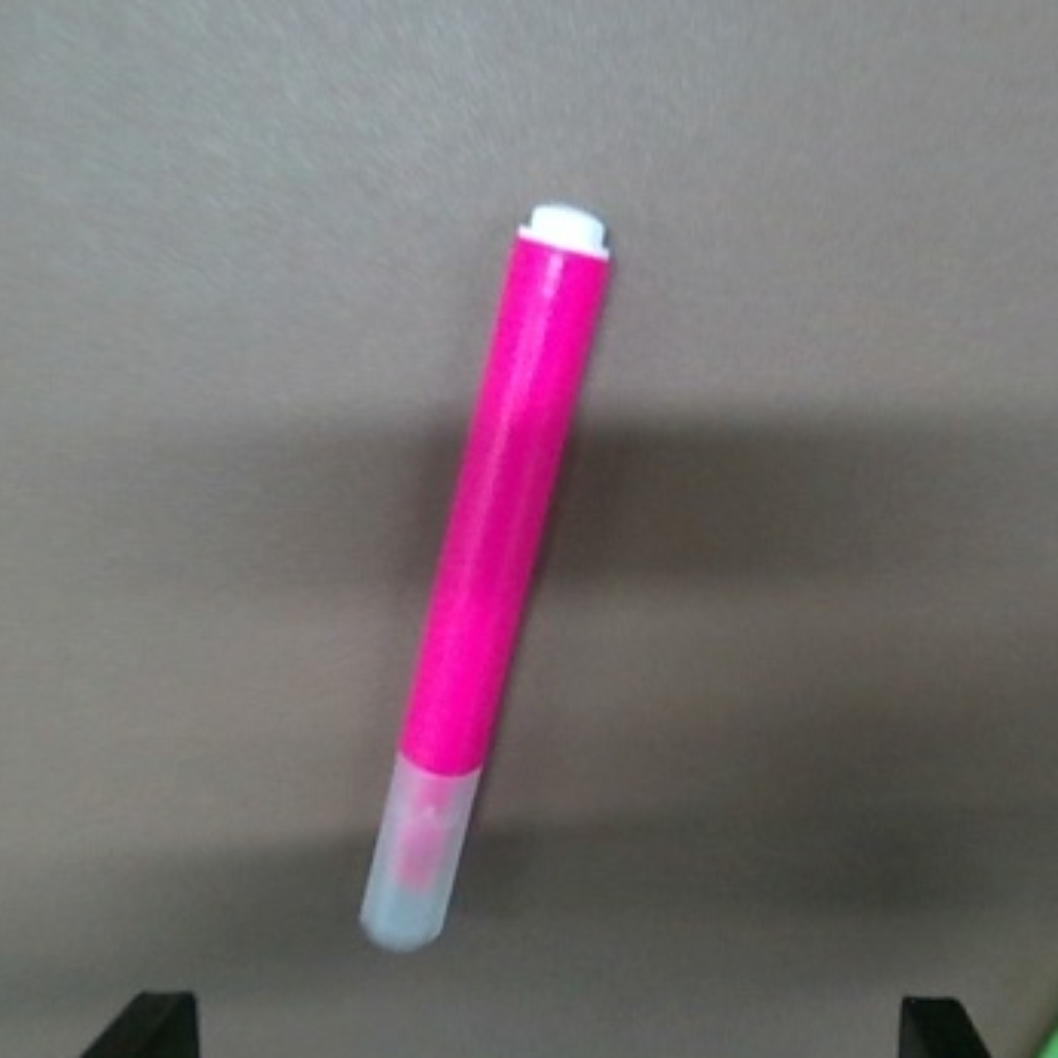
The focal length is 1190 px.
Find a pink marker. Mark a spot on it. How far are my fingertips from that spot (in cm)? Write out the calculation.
Where the fingertips would meet: pixel (552, 1024), depth ≈ 16.4 cm
Pink marker: pixel (487, 576), depth ≈ 19.4 cm
Ahead = object depth - fingertip depth = 19.4 - 16.4 = 3.0 cm
Right of the fingertips ≈ -1.2 cm
Down from the fingertips ≈ -6.2 cm
Straight-line distance = √(ahead² + right² + down²) = √(3.0² + (-1.2)² + (-6.2)²) = 7.0 cm
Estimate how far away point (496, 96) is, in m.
0.184
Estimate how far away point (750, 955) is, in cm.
22.6
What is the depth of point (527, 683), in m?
0.209
